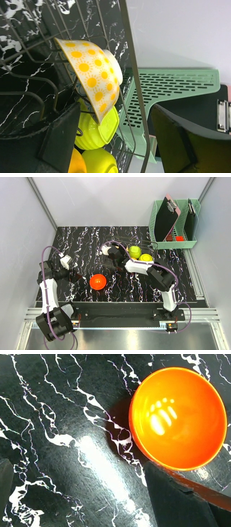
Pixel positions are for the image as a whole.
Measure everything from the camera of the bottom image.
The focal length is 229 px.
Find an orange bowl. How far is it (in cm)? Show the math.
Position in the image: (178, 418)
Opposite edges: (134, 393), (222, 444)
Size in the image = sqrt((222 - 134)**2 + (444 - 393)**2) = 102 px
Physical size ~ 11.3 cm
Distance = focal length * physical size / size in the image = 229 * 11.3 / 102 = 25.4 cm
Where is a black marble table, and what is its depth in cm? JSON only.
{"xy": [11, 382], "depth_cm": 26.9}
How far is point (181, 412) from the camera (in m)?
0.276
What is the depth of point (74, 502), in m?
0.265
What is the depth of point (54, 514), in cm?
26.0
